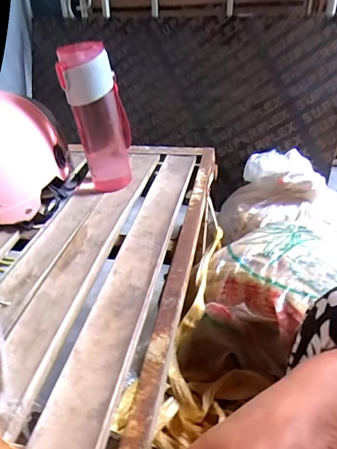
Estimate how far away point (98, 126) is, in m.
0.531
